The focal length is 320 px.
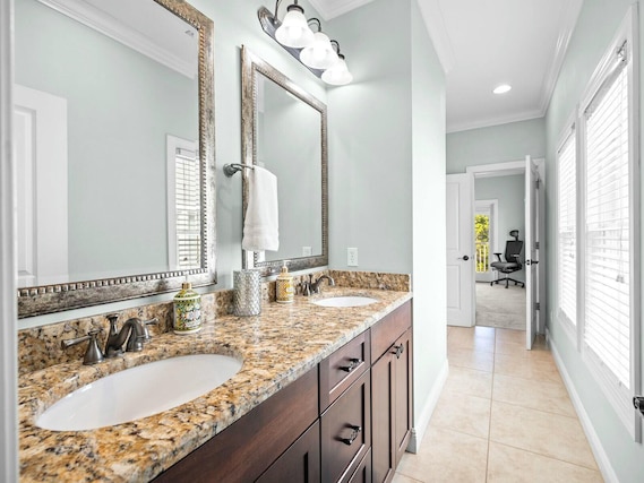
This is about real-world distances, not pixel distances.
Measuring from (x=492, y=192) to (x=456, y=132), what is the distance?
4662 millimetres

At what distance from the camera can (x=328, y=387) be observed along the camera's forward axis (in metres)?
1.00

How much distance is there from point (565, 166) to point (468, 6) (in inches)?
59.2

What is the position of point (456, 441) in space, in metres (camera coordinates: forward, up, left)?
(1.90, -1.19, -0.80)

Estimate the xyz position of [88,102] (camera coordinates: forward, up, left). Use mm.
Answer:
(953, 401, 670)

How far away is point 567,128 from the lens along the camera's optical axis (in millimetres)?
2412

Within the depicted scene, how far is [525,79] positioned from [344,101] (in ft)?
7.43

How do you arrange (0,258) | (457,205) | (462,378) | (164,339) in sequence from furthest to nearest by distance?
1. (457,205)
2. (462,378)
3. (164,339)
4. (0,258)

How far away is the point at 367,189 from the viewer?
6.59ft

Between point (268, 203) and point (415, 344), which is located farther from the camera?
point (415, 344)

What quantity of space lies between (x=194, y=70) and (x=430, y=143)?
1664 millimetres

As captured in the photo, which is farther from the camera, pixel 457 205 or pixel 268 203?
pixel 457 205

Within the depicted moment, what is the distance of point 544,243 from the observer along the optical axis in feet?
12.1

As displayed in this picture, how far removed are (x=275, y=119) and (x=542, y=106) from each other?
3.56 m

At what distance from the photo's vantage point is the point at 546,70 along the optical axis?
9.83ft

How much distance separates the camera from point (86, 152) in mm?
950

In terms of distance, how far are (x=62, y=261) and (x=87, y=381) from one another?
0.33 m

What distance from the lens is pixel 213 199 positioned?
1336 mm

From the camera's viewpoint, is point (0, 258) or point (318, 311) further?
point (318, 311)

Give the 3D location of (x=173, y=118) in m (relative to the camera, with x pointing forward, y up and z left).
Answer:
(1.19, 0.45, 0.54)

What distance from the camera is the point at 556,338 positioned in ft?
9.85

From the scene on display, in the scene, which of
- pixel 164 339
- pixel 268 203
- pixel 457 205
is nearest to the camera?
pixel 164 339

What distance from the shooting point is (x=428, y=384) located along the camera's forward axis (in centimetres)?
220
